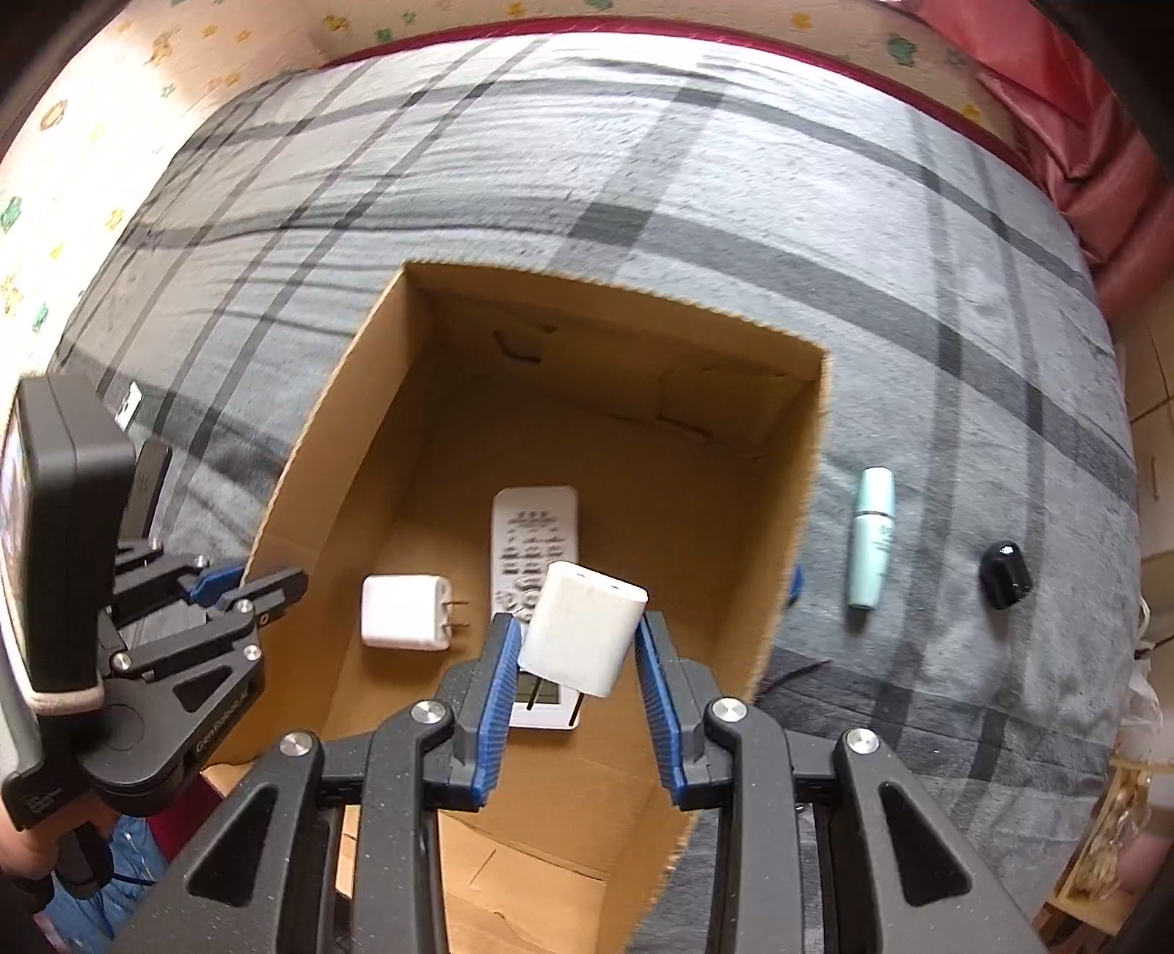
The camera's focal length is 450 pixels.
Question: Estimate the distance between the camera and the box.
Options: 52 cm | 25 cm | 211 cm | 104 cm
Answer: 25 cm

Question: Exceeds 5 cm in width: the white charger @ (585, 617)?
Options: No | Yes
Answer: No

